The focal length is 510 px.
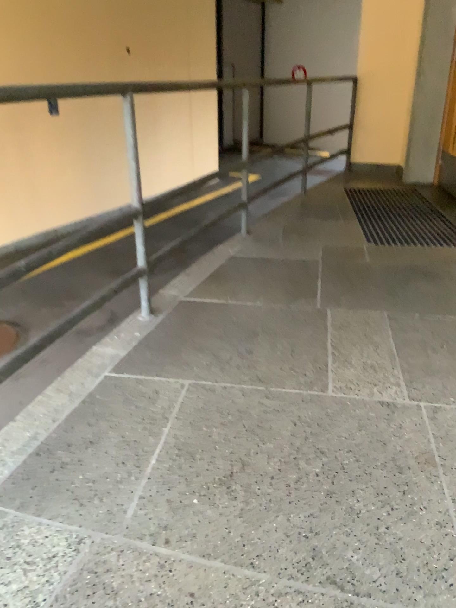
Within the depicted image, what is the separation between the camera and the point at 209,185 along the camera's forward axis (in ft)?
8.76

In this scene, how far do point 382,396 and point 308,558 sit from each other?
2.25 ft

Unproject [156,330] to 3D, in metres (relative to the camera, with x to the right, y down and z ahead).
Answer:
(-0.29, 0.13, 2.08)

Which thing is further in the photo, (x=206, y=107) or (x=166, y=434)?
(x=206, y=107)

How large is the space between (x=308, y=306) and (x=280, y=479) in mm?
1094

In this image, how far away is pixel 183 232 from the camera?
2.50 m

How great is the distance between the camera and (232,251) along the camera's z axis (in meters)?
3.01

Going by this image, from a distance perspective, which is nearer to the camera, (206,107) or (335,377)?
(335,377)

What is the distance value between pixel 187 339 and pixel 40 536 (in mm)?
966

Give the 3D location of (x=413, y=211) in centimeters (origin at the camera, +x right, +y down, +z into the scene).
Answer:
(143, -66, 392)

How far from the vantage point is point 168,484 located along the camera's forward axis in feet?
4.26

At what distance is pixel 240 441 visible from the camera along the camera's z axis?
145 centimetres

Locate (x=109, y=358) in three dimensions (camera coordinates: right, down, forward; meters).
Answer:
(-0.43, 0.23, 1.88)

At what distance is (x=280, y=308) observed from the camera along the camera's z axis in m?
2.27

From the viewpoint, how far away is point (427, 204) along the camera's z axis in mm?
4090

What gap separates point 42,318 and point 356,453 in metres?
3.65

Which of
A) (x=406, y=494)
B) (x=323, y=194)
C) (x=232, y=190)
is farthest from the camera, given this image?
(x=323, y=194)

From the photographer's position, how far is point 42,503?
1.24 metres

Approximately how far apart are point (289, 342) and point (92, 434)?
0.84 metres

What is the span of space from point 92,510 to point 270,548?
43 centimetres

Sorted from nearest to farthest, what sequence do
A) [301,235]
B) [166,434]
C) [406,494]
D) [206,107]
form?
[406,494], [166,434], [206,107], [301,235]

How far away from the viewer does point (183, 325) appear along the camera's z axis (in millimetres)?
2117

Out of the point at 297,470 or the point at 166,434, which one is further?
the point at 166,434
